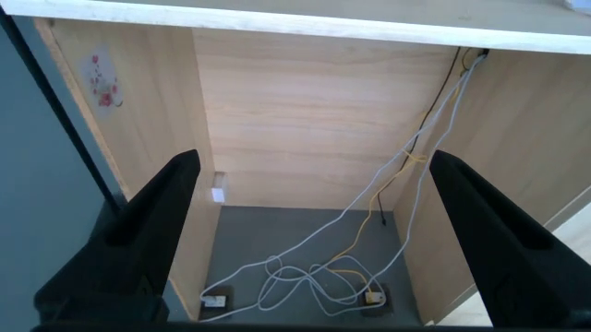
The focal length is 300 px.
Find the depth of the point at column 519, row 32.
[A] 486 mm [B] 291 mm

B

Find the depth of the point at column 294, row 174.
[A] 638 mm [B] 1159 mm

B

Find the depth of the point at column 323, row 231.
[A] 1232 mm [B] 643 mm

A

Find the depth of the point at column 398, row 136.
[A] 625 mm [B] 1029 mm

B

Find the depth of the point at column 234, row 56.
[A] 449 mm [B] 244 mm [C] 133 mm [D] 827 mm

D

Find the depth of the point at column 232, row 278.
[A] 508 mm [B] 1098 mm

B

